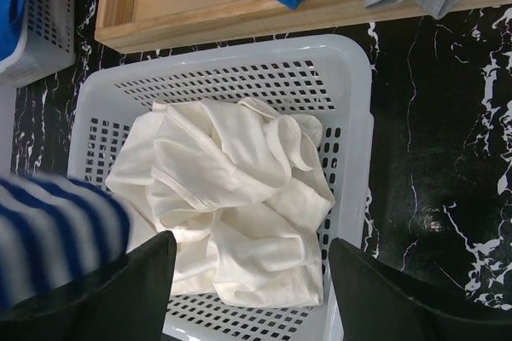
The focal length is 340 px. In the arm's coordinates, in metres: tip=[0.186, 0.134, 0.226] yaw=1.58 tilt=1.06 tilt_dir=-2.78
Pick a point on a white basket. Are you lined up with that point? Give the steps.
White basket: pixel (316, 75)
Where the gripper would land if lowered vertically: (363, 236)
Gap right in the image ≈ -0.017 m
Gap up in the image ≈ 0.140 m
Image right, in the arm's axes = (cos(yaw), sin(yaw)) = (cos(1.58), sin(1.58)) = (-0.009, 1.000)
Image up, in the arm's axes = (-sin(yaw), cos(yaw)) = (-1.000, -0.009)
Move = gap right × image right + gap up × image up = -0.017 × (-0.009, 1.000) + 0.140 × (-1.000, -0.009) = (-0.140, -0.018) m
Target = tip + move = (0.186, 0.134) + (-0.140, -0.018) = (0.046, 0.116) m
Length of the move = √((-0.140)² + (-0.018)²) = 0.141 m
Lined up (within 0.02 m)? 0.141 ≥ 0.02, so no
